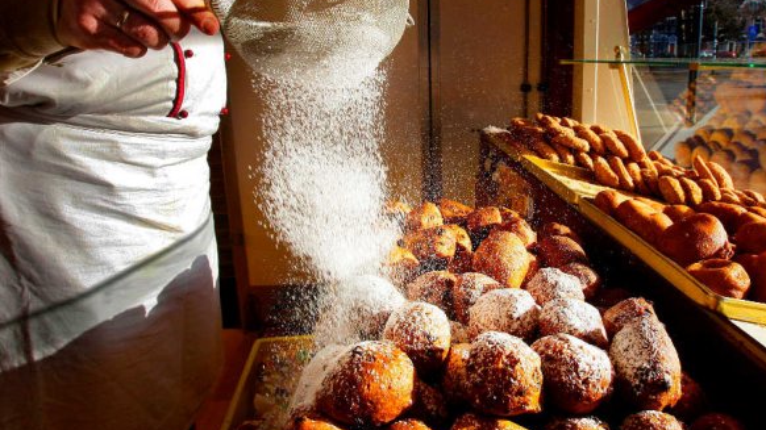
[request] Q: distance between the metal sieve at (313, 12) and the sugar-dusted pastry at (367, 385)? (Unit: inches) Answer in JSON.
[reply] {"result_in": 14.8}
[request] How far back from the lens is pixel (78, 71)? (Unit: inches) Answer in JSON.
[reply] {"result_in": 21.9}
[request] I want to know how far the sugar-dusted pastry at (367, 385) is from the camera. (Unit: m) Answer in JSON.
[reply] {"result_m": 0.404}
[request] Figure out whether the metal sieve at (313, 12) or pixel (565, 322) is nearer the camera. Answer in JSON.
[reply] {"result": "pixel (565, 322)"}
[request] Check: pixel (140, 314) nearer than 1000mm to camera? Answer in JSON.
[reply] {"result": true}
